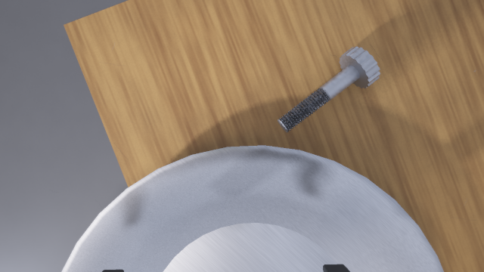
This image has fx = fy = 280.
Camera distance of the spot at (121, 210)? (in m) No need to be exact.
0.15 m

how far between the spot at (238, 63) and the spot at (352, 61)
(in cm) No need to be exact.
7 cm

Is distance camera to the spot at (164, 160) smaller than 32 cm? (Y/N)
Y

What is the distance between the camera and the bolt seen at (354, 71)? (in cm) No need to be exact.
16 cm

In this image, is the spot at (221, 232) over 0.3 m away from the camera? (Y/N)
N

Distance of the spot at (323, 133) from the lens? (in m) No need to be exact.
0.18 m

